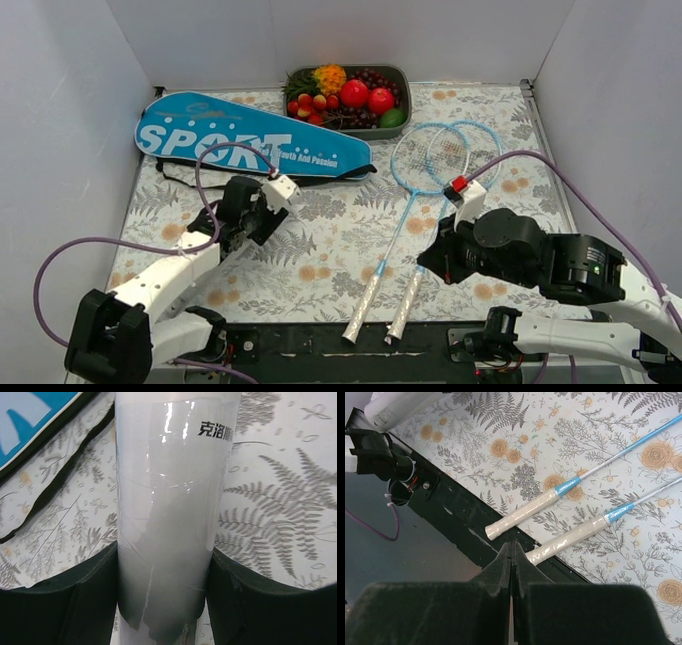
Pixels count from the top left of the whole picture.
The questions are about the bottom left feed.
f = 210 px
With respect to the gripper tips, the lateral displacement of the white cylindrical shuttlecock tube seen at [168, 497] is 0.3 centimeters to the right.
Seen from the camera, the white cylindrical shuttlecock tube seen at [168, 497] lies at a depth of 8.8 centimeters.
